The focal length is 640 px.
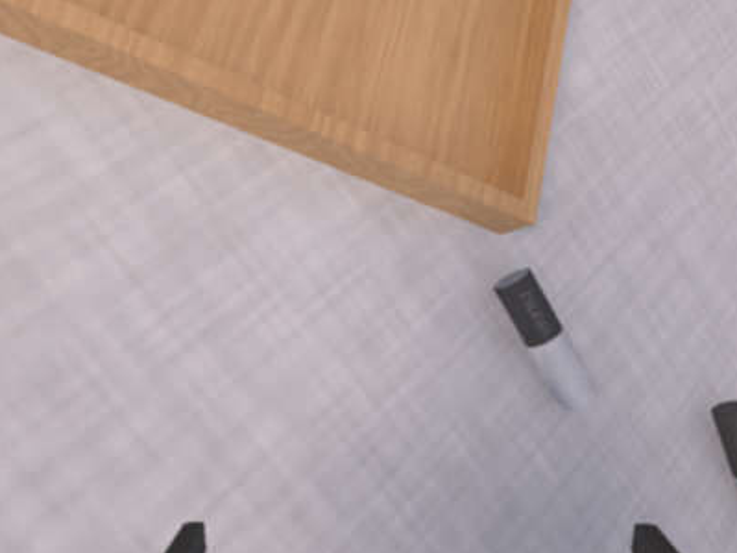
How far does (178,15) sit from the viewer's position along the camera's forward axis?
183 millimetres

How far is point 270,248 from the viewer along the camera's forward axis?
19.0 centimetres

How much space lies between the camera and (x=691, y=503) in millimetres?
252

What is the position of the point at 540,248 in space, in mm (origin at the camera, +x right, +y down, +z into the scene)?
(64, -10, 235)

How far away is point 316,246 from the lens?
19.6cm

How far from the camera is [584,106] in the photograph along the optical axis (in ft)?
0.83

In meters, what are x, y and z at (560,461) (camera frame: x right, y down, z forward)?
(0.068, 0.065, 0.227)

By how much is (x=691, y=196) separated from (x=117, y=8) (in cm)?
23.7

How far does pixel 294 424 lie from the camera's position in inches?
7.35

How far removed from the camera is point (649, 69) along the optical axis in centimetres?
27.4

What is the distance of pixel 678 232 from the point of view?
26.9 cm

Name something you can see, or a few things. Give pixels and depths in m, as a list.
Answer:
- battery (545, 339): 0.214 m
